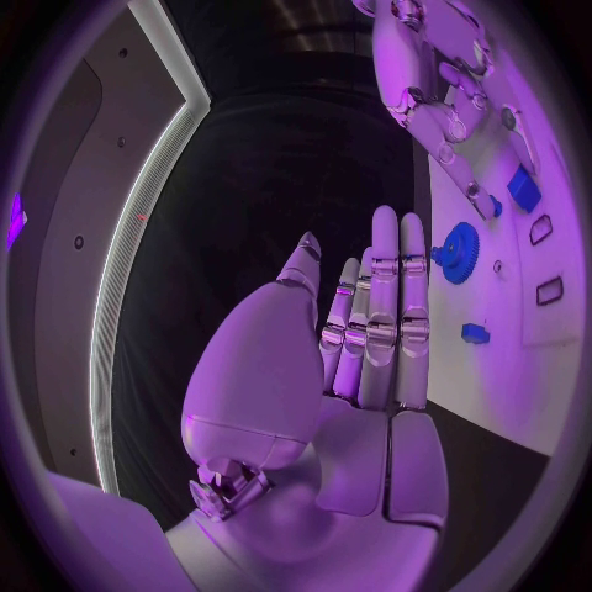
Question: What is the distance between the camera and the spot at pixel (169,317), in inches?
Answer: 27.2

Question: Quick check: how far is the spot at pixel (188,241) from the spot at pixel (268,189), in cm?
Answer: 46.4

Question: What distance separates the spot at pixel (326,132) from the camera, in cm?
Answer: 69.5

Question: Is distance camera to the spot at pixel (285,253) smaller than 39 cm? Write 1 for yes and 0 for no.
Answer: 0

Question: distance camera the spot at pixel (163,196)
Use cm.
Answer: 85.9

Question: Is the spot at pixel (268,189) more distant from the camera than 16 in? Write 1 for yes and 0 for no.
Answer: 1

